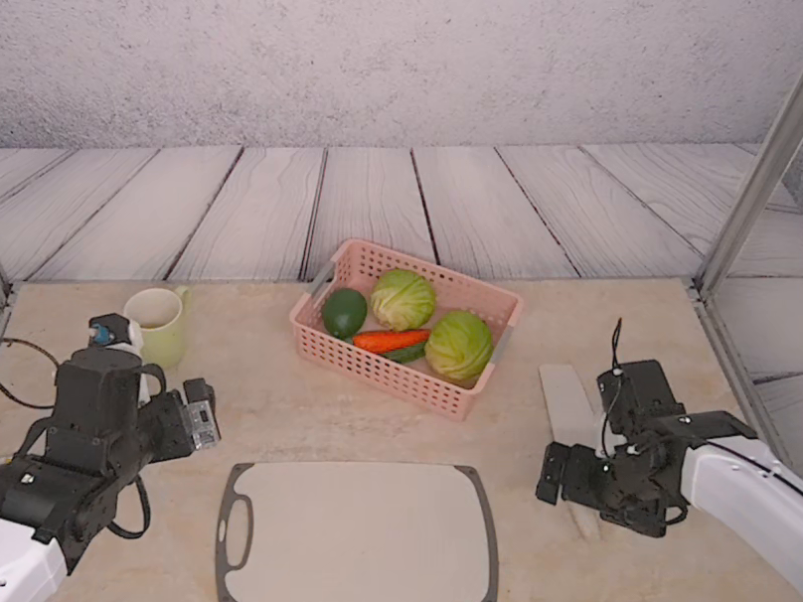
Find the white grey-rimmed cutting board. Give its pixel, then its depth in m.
(411, 537), 0.947 m
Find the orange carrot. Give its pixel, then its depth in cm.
(374, 343), 112.8 cm
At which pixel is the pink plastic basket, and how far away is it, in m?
(353, 265), 1.216 m
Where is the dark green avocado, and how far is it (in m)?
(343, 314), 1.149 m
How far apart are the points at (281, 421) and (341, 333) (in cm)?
16.5
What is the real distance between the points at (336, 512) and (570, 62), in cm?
66.5
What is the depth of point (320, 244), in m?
1.22
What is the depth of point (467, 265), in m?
1.25
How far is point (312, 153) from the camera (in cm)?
108.2
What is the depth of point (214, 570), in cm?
91.8
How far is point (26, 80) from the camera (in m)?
1.00
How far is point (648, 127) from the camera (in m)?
1.06
